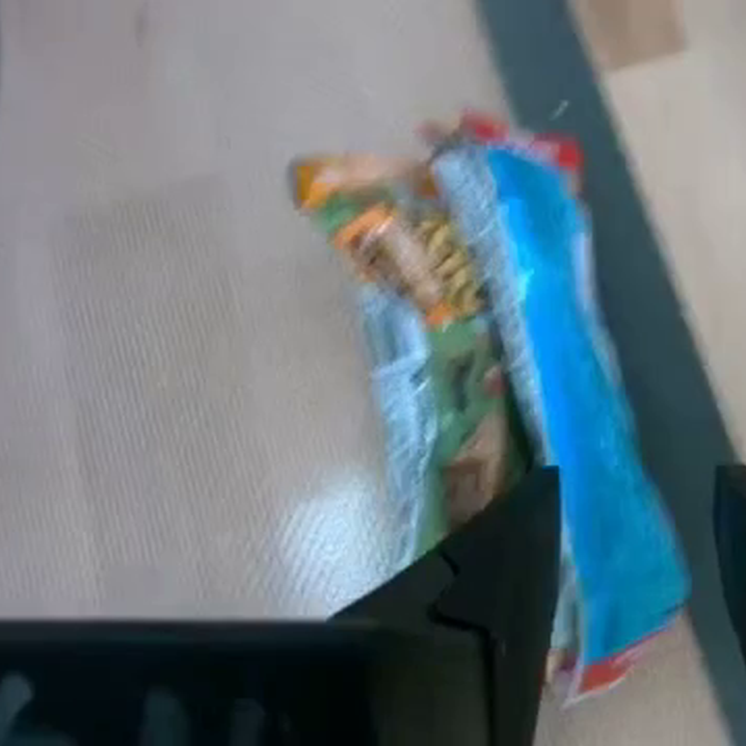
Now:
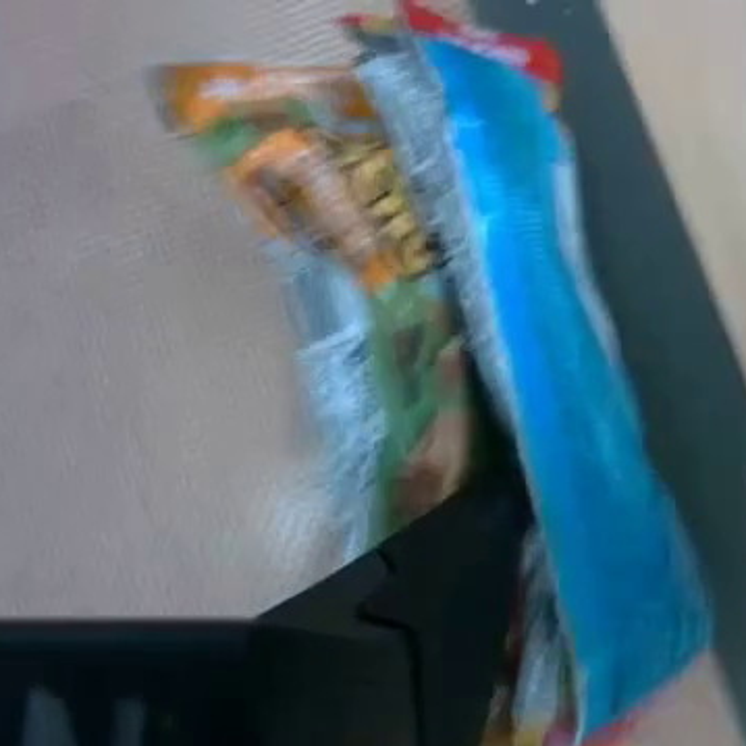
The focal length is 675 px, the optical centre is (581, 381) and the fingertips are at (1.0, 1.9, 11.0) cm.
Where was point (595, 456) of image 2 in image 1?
[598, 452]
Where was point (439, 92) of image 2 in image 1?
[490, 181]
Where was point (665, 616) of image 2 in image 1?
[649, 579]
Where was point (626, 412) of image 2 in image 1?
[622, 419]
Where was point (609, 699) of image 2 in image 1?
[604, 637]
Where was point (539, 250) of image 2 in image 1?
[561, 299]
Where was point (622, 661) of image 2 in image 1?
[614, 610]
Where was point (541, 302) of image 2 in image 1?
[561, 337]
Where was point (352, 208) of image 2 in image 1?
[423, 266]
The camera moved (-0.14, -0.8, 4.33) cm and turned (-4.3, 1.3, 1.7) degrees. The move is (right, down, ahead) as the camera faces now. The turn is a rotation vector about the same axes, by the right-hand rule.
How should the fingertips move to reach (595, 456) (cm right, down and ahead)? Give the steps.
In image 1: (598, 452)
Lens distortion: small
With the camera's turn undone = (598, 452) rotated by (4.3, -1.3, -1.7) degrees = (584, 401)
Shift in y = 401 - 456 = -55 px
Pixels from centre = 401 - 381 = 20 px
Depth = (focal length * move down - pixels from centre * move ahead) / shift = (675 * (-0.8) - 20 * 4.33) / (-55) = (-540 - 86.6) / (-55) = -626.6 / (-55) = 11.4 cm
Right of the camera = (x - centre x) * depth / focal length = (595 - 581) * 11.4 / 675 = 0.2 cm
Down from the camera = (y - centre y) * depth / focal length = (456 - 381) * 11.4 / 675 = 1.3 cm
From the fingertips = (right, down, depth) - fingertips = (0.2, 1.3, 11.4) - (1.0, 1.9, 11.0) = (-0.8, -0.6, 0.4) cm
Between the fingers? maybe
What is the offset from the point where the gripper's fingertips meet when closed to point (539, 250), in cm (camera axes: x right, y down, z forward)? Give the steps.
In image 1: (561, 299)
Lens distortion: small
With the camera's turn undone = (561, 299) rotated by (4.3, -1.3, -1.7) degrees = (542, 248)
Shift in x = 542 - 539 = 3 px, too small to triangulate
Estimated depth ~ 11.2 cm
Right of the camera = (x - centre x) * depth / focal length = (539 - 581) * 11.2 / 675 = -0.7 cm
Down from the camera = (y - centre y) * depth / focal length = (250 - 381) * 11.2 / 675 = -2.2 cm
From the fingertips = (right, down, depth) - fingertips = (-0.7, -2.2, 11.2) - (1.0, 1.9, 11.0) = (-1.7, -4.1, 0.2) cm
Between the fingers? no
